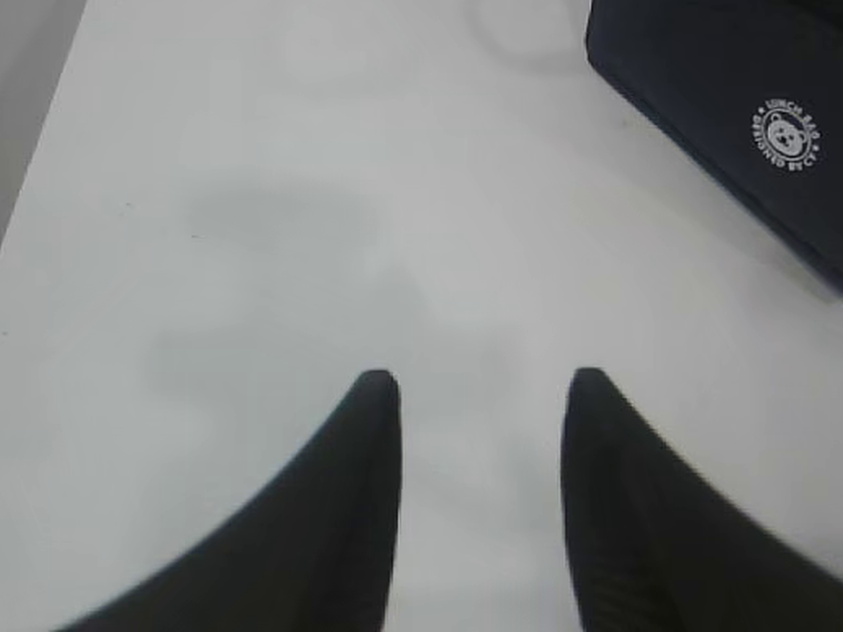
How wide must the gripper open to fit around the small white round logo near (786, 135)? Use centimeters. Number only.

3.3

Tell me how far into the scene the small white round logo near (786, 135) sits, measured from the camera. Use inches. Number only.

13.9

